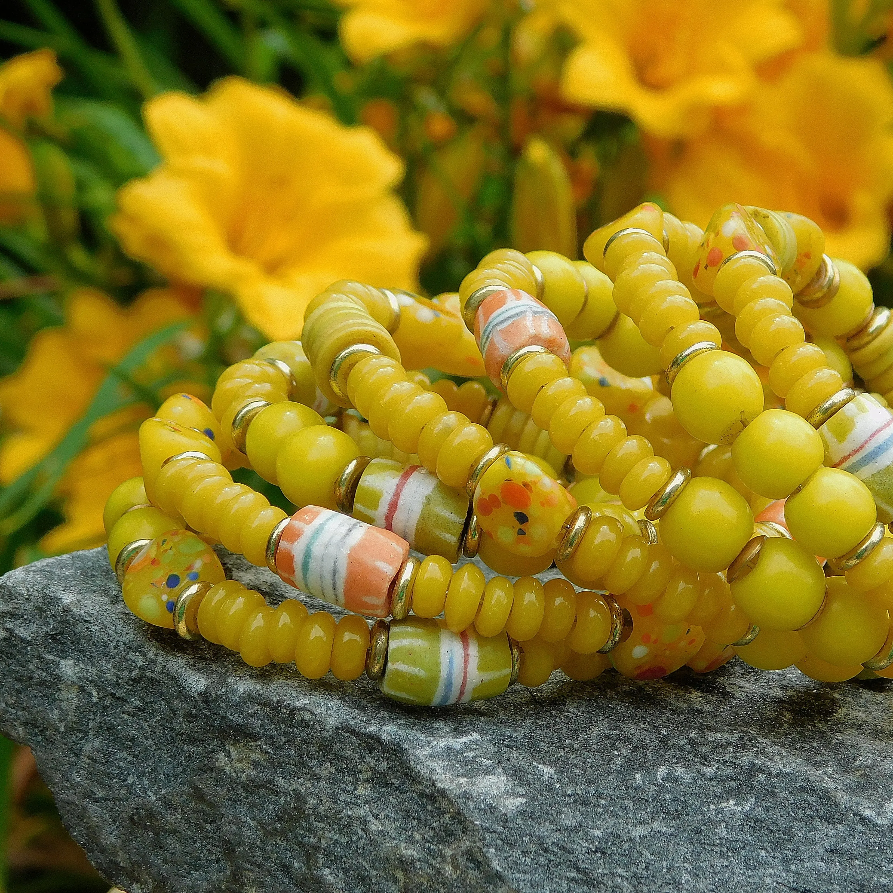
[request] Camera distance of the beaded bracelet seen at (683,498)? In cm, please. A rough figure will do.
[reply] 15
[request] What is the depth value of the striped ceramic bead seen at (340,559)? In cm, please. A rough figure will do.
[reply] 15
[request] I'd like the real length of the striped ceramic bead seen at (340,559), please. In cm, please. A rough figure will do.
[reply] 1
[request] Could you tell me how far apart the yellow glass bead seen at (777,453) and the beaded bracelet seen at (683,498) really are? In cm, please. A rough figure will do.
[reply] 1
